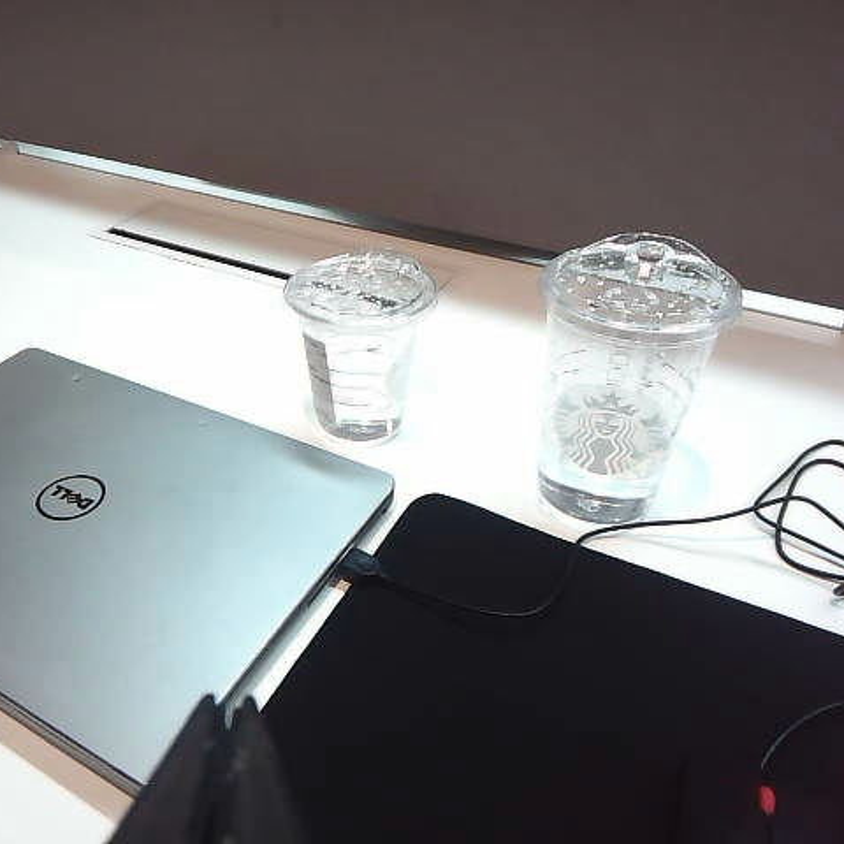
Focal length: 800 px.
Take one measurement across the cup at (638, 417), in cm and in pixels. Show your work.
Real span ≈ 16.1 cm
Edge pixels: (637, 518), (642, 235)
Span in the image = sqrt((642 - 637)^2 + (518 - 235)^2) = 283 px
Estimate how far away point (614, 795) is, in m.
0.333
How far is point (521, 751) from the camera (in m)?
0.351
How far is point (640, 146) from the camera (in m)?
0.640
